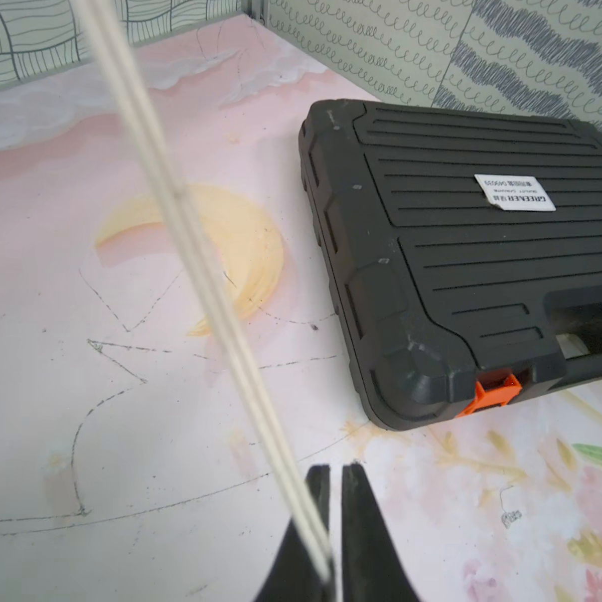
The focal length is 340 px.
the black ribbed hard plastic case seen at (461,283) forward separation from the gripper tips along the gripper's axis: 14.7 cm
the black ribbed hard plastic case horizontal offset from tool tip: 8.6 cm right
